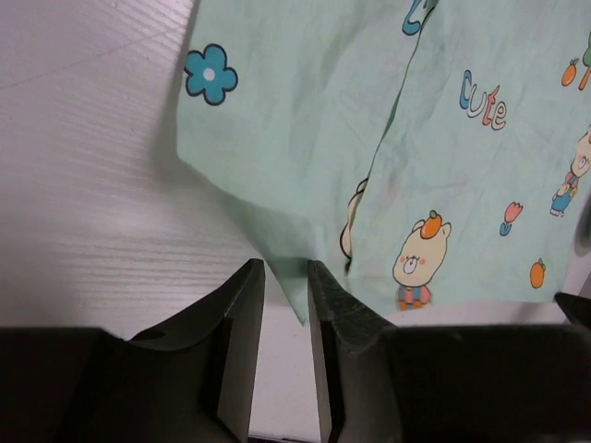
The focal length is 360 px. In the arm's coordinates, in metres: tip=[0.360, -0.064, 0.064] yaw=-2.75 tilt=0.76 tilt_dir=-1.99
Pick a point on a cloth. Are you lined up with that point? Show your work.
Cloth: at (404, 149)
Spot straight below the gripper: (231, 227)
Gap right in the image ≈ 0.129 m
Gap up in the image ≈ 0.026 m
Image right, in the arm's axes = (cos(yaw), sin(yaw)) = (cos(-2.75), sin(-2.75)) = (-0.924, -0.382)
Image up, in the arm's axes = (-sin(yaw), cos(yaw)) = (0.382, -0.924)
Move = gap right × image right + gap up × image up = 0.129 × (-0.924, -0.382) + 0.026 × (0.382, -0.924) = (-0.109, -0.073) m
New position = tip + move = (0.360, -0.064) + (-0.109, -0.073) = (0.251, -0.137) m
Length of the move = √((-0.109)² + (-0.073)²) = 0.131 m
Lined up (within 0.02 m)? 0.131 ≥ 0.02, so no
